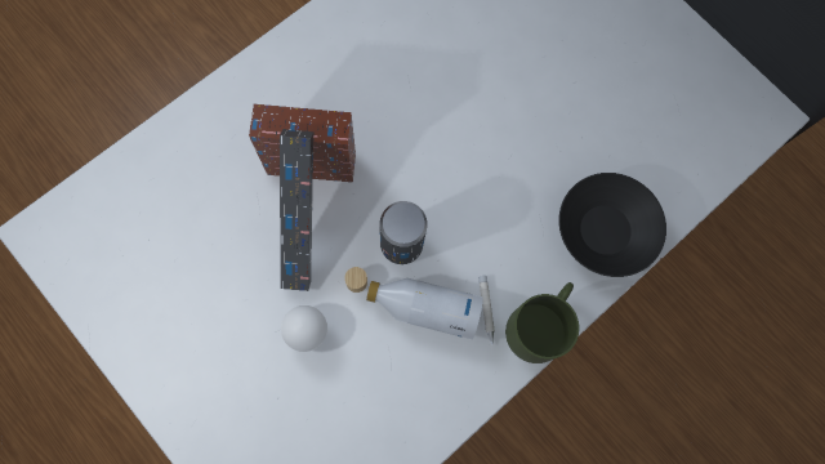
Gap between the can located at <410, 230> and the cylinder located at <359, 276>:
1.6 in
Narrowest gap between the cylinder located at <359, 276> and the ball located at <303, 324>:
2.2 in
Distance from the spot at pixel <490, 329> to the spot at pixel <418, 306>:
4.8 in
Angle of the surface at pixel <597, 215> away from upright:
90 degrees
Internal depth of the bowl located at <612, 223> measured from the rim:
1.4 in
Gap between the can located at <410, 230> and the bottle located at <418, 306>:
1.1 in
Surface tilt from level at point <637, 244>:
38 degrees
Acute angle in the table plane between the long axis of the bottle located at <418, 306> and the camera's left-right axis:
14 degrees
